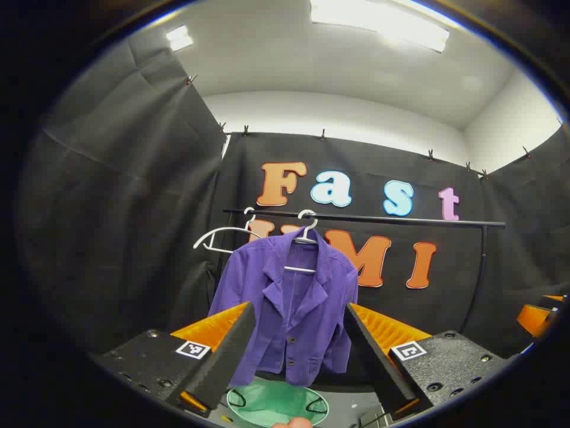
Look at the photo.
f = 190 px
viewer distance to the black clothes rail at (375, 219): 435 mm
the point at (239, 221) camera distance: 1114 mm
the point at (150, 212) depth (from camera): 679 mm
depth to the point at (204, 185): 1095 mm
